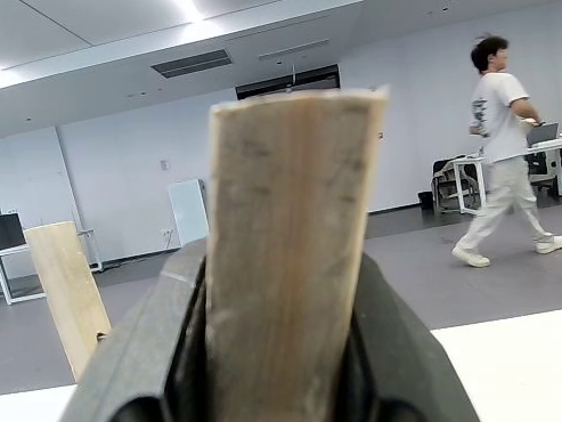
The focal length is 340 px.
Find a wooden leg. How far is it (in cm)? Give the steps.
Pixel: (293, 157)
Endpoints: (207, 280), (355, 285)
Apparent span = √((355 − 207)² + (285 − 280)²) = 148 px
True span ≈ 2.6 cm
Distance = focal length × true span / apparent span = 340 × 2.6 / 148 = 6.0 cm
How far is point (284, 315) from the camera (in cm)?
6.0
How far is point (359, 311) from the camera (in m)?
0.062
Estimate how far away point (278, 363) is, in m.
0.061
